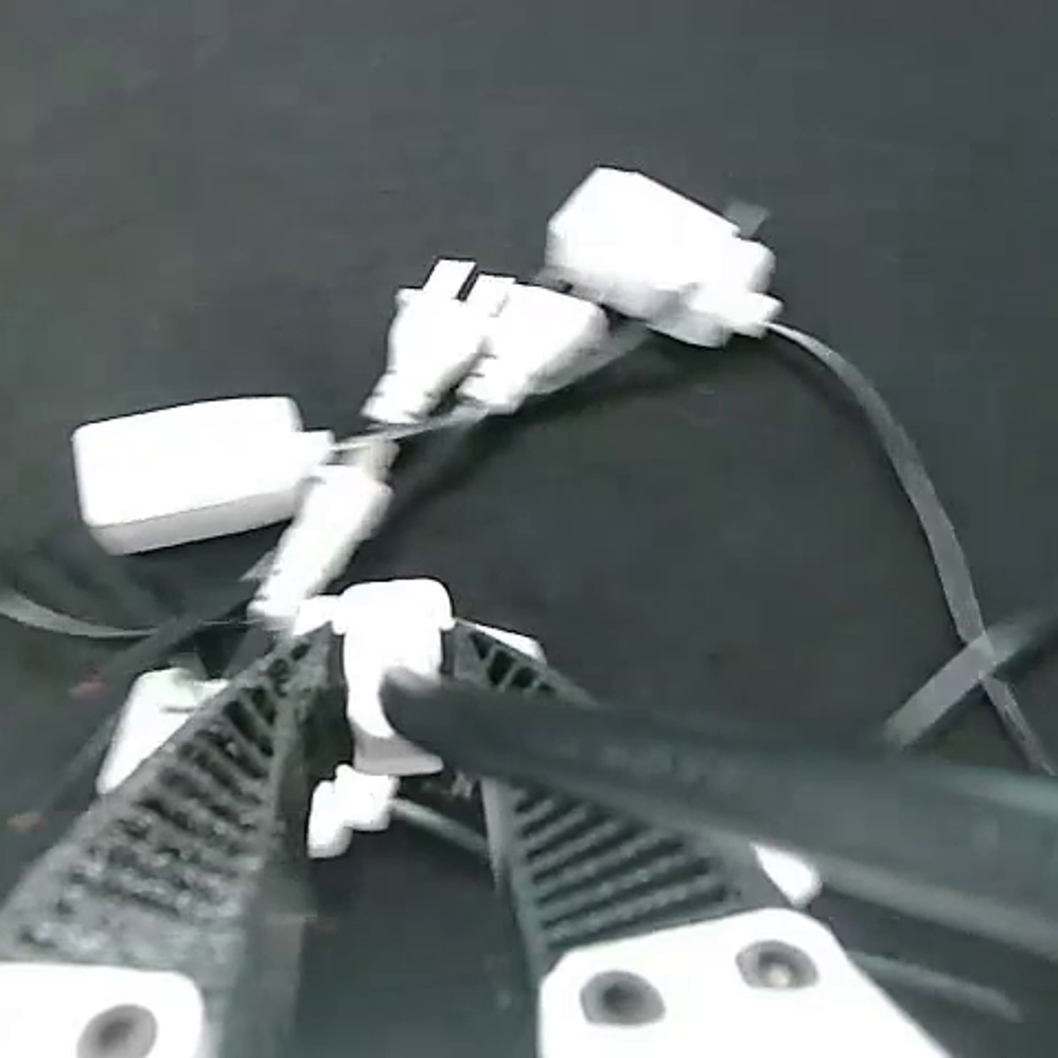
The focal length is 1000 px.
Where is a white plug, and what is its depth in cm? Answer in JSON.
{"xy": [635, 247], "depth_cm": 27.1}
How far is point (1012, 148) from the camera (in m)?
0.297
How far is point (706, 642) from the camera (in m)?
0.234
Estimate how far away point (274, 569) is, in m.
0.228
